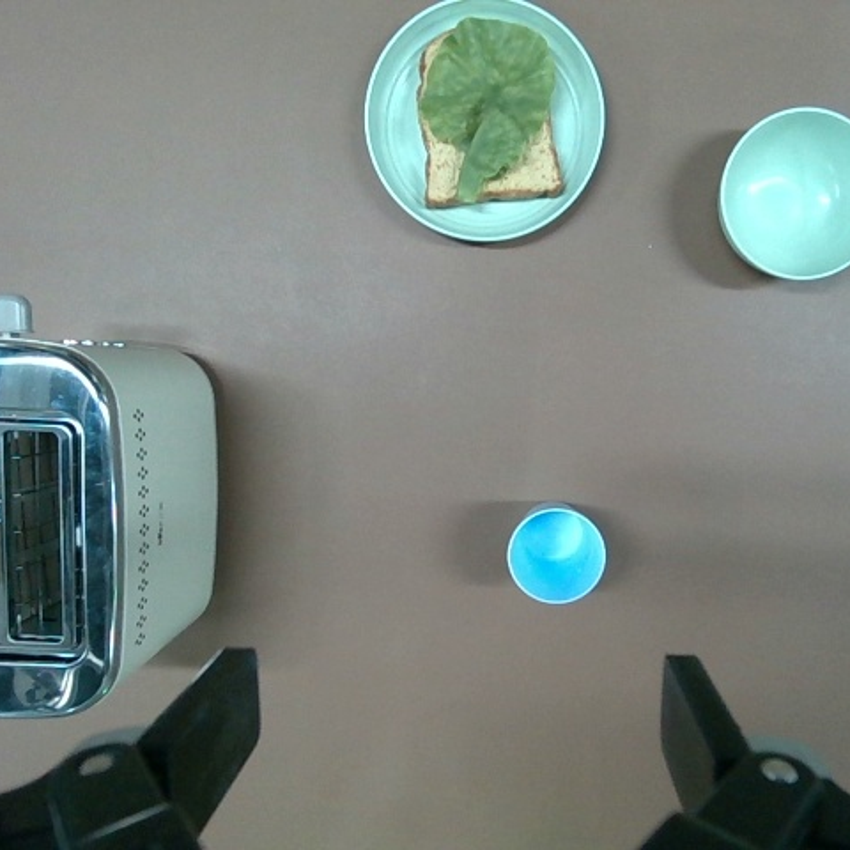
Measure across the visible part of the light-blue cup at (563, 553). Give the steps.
Actual size ≈ 8.1 cm
Edge pixels: (509, 553), (604, 553)
Size in the image = 604 - 509 = 95 px
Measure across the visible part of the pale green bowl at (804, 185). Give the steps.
Actual size ≈ 13.6 cm
Edge pixels: (803, 108), (803, 278)
Size in the image = 278 - 108 = 170 px
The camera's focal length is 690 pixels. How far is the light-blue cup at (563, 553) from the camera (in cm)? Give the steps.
Depth = focal length · actual size / size in the image = 690 · 8.1 / 95 = 58.8 cm
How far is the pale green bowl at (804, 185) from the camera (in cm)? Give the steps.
Depth = focal length · actual size / size in the image = 690 · 13.6 / 170 = 55.2 cm
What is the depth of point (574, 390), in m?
0.61
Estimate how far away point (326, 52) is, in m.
0.58
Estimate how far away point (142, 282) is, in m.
0.60
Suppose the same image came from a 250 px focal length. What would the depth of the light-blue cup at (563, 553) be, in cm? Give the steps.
Depth = focal length · actual size / size in the image = 250 · 8.1 / 95 = 21.3 cm
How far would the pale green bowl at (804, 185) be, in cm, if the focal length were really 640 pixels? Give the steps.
Depth = focal length · actual size / size in the image = 640 · 13.6 / 170 = 51.2 cm
